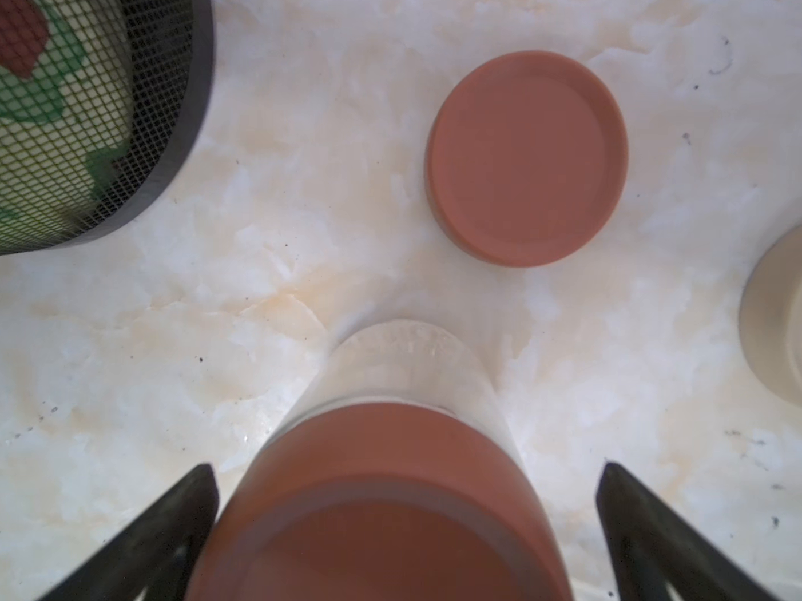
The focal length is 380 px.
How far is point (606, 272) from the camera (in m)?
0.18
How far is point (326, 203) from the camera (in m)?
0.18
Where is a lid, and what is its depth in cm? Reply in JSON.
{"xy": [528, 154], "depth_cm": 15.5}
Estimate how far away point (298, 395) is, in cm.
19.1
